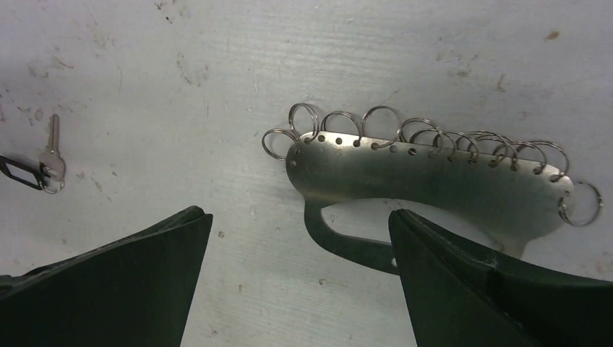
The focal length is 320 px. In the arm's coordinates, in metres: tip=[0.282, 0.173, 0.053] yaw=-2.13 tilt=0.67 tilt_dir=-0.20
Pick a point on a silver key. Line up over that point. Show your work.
Silver key: at (50, 158)
Where the gripper would land: (319, 183)
Gap right in the picture ≈ -0.217 m
Gap up in the picture ≈ 0.003 m
Picture right, in the arm's axes = (cos(yaw), sin(yaw)) = (cos(-2.13), sin(-2.13)) = (-0.531, -0.848)
Picture up, in the arm's axes = (-sin(yaw), cos(yaw)) = (0.848, -0.531)
Move = gap right × picture right + gap up × picture up = -0.217 × (-0.531, -0.848) + 0.003 × (0.848, -0.531) = (0.118, 0.182) m
Target = tip + move = (0.282, 0.173) + (0.118, 0.182) = (0.400, 0.355) m
Length of the move = √(0.118² + 0.182²) = 0.217 m
Lined up to begin with (within 0.02 m)? 0.217 ≥ 0.02, so no
